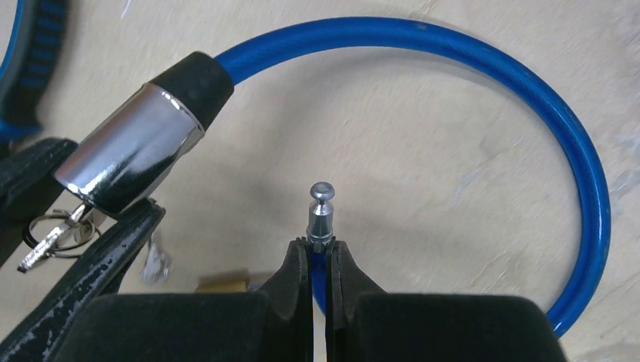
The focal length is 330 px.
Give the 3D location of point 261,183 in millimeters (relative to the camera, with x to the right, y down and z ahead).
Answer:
(-37, -1, 187)

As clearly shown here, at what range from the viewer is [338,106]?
179mm

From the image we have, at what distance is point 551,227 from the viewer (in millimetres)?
192

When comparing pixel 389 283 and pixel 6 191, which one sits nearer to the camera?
pixel 6 191

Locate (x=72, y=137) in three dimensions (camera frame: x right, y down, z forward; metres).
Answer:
(-0.142, -0.027, 0.182)

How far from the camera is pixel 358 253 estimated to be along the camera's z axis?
0.642ft

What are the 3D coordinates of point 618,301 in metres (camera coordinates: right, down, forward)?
(0.182, 0.072, 0.202)

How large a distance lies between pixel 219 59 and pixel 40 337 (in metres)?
0.10

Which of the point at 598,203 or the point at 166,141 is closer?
the point at 166,141

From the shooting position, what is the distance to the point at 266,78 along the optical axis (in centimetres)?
17.6

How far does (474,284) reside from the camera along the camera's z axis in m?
0.20

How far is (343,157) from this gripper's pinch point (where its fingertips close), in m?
0.06

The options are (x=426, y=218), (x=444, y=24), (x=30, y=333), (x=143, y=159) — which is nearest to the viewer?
(x=30, y=333)

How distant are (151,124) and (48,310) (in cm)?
5.5

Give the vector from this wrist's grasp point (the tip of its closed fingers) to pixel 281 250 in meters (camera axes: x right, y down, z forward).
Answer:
(-0.025, 0.012, 0.047)

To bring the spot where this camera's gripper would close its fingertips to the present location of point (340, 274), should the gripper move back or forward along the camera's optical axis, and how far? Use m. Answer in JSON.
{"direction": "back", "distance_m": 0.051}

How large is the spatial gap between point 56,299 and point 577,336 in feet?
0.89

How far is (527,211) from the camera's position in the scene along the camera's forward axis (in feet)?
0.62

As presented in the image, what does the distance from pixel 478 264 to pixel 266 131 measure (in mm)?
148

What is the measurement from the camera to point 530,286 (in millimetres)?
200

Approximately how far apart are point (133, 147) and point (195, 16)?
0.352 feet

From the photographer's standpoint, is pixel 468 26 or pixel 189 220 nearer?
pixel 468 26

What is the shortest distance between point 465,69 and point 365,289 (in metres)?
0.14

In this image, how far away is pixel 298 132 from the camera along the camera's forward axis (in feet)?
0.59

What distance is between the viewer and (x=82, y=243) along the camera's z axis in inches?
3.89

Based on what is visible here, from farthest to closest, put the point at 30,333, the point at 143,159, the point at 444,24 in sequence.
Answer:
1. the point at 444,24
2. the point at 143,159
3. the point at 30,333

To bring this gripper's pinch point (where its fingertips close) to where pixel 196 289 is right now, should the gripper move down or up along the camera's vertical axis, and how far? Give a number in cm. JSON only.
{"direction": "down", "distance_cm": 3.7}
